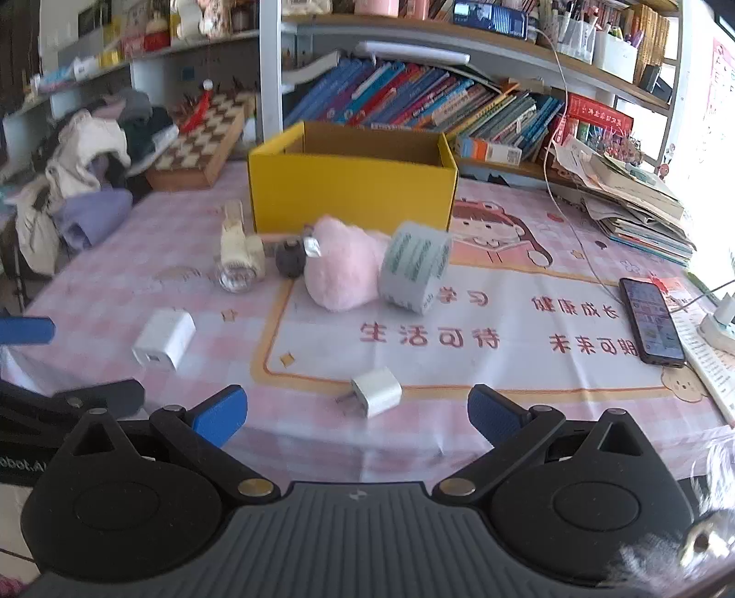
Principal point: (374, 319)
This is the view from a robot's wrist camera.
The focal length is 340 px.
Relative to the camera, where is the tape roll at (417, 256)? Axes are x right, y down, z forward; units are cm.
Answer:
(5.2, -4.2, 28.6)
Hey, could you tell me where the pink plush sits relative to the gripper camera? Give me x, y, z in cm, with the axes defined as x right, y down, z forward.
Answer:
(-1.3, -2.3, 29.2)
